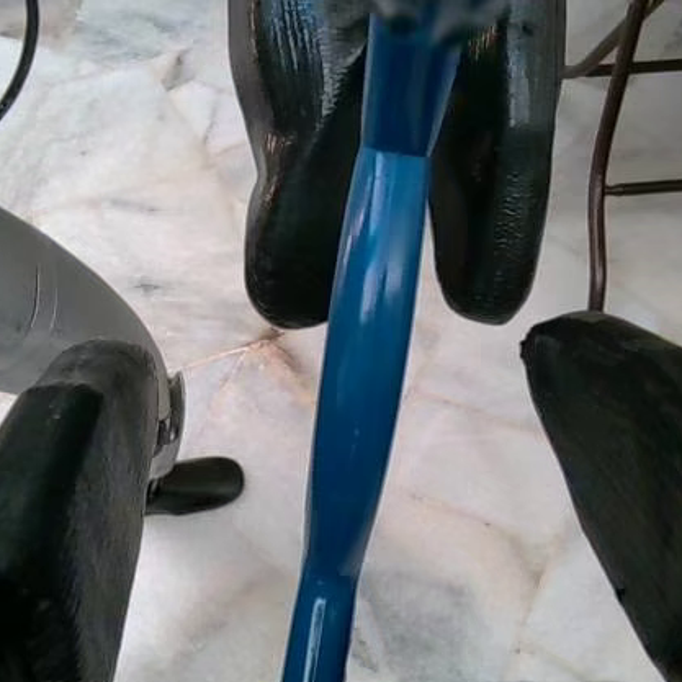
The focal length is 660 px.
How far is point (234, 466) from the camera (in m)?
0.866
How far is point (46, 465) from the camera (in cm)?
6.4
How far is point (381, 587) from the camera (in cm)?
80.9
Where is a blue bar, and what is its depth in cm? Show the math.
Location: (362, 409)
Edge pixels: (326, 348), (406, 359)
Apparent size = √((406 - 326)² + (359 - 348)²) = 81 px
Physical size ≈ 1.0 cm
Distance from the camera = focal length × physical size / apparent size = 660 × 1.0 / 81 = 8.1 cm
